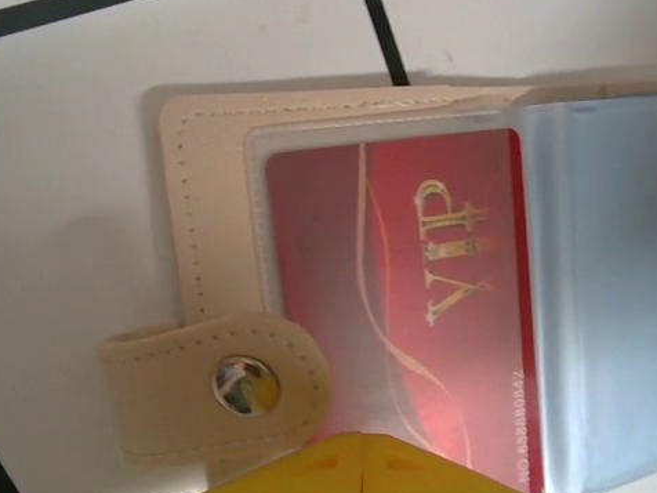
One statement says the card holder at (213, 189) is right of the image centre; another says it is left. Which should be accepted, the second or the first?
The second
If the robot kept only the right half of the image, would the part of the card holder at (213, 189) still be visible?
No
